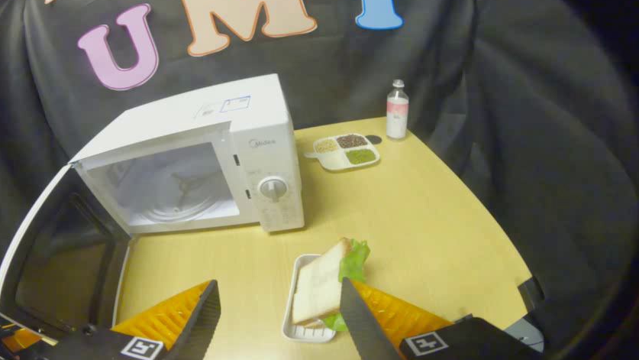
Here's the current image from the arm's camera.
In camera coordinates, the point at 140,187 has a depth of 19.6 inches.
The picture puts the point at 417,221 at a depth of 17.8 inches.
The point at 150,151 has a depth from the camera of 12.1 inches.
Comparing the point at 395,113 and the point at 243,329, the smaller distance from the camera belongs to the point at 243,329.
